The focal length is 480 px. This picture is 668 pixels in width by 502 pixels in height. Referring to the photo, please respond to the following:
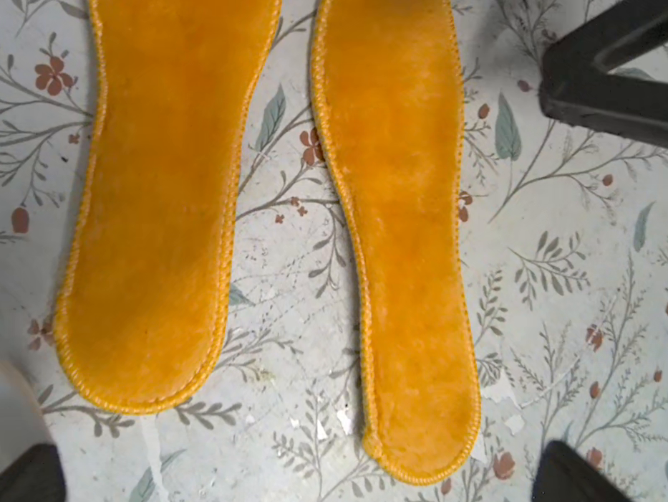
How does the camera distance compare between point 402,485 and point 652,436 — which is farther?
point 652,436

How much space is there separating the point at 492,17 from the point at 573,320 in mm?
152

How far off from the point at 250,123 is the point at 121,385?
0.11m

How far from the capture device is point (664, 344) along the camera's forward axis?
29.0cm

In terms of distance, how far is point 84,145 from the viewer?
0.560ft

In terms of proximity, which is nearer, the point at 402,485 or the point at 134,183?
the point at 134,183

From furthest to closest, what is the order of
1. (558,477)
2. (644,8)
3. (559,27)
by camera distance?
(559,27) > (644,8) > (558,477)

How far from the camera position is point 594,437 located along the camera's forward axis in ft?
0.87

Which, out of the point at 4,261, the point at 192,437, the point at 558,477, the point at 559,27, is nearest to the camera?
the point at 558,477

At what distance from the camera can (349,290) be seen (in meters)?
0.21

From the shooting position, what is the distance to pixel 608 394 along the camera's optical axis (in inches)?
10.69

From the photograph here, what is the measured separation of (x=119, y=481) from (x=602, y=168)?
0.892 ft

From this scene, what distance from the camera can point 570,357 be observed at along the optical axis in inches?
10.33

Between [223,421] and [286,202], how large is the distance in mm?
84

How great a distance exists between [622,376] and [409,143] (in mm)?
168

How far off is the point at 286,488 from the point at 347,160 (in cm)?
12.7

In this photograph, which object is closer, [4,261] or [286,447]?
[4,261]

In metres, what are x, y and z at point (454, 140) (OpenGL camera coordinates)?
(0.056, 0.050, -0.229)

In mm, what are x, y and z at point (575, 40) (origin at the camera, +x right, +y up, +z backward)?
(67, 56, -136)

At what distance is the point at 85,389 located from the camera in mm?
166

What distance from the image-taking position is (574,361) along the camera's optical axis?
0.26 m

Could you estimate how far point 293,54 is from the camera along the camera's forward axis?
0.673ft

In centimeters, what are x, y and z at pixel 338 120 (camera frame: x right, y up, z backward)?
(0.1, 5.4, -20.7)
